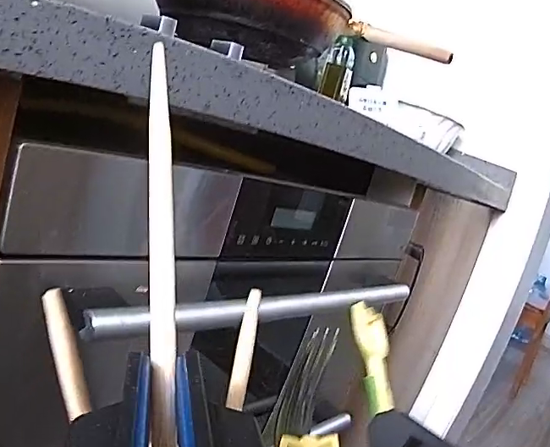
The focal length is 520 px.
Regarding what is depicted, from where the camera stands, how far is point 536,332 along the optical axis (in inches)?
85.70

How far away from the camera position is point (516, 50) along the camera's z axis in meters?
1.05

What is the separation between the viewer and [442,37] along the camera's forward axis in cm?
116.0

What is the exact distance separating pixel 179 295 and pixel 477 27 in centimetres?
102.1

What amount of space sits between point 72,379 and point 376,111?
82.4 centimetres

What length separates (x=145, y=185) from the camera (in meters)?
0.36

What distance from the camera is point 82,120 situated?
0.34 metres

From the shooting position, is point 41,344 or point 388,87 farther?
point 388,87

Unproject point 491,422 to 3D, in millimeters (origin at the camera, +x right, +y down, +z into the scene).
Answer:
(899, 762, 1853)

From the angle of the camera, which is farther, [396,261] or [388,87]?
[388,87]

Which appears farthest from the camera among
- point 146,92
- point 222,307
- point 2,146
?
point 222,307

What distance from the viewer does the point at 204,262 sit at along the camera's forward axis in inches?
17.20

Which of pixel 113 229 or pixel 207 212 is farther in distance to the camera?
pixel 207 212

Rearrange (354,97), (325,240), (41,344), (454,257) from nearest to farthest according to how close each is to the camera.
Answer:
(41,344) < (325,240) < (354,97) < (454,257)

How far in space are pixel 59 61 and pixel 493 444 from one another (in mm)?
1928

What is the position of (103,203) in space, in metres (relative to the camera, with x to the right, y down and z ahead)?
(-0.116, -0.014, 0.341)

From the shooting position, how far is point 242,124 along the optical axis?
0.38 m

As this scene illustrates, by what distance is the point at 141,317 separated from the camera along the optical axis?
34.7 centimetres

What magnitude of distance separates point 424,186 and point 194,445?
0.70m

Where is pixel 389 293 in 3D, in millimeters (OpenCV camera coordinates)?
(147, 86, 648)

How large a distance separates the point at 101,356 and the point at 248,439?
1.056ft

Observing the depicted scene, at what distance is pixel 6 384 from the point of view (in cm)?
32.4

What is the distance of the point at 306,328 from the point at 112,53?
42.4cm
